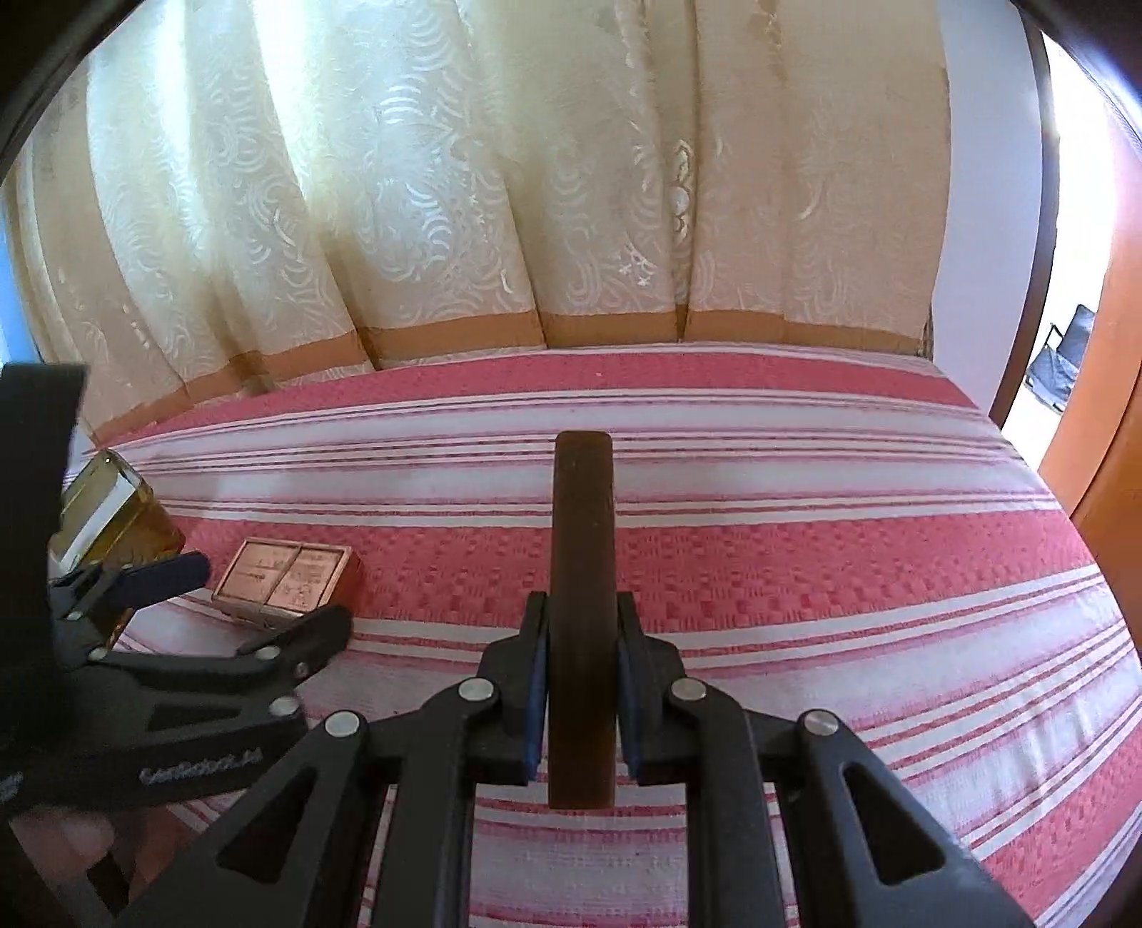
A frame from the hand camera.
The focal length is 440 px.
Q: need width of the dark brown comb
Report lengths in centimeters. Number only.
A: 1.6
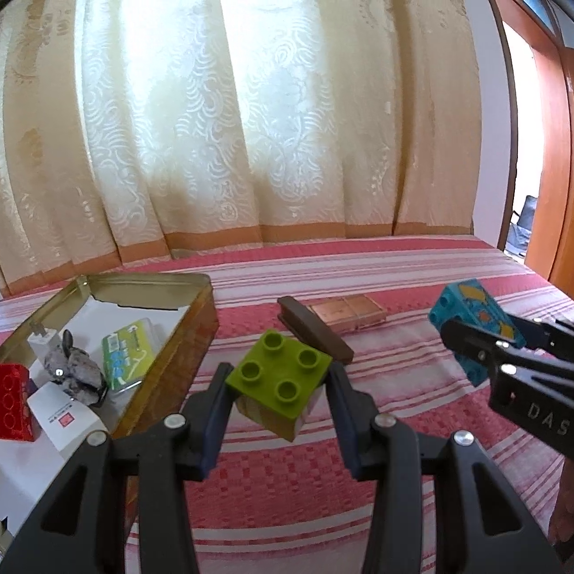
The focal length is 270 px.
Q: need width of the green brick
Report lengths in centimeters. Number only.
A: 3.2
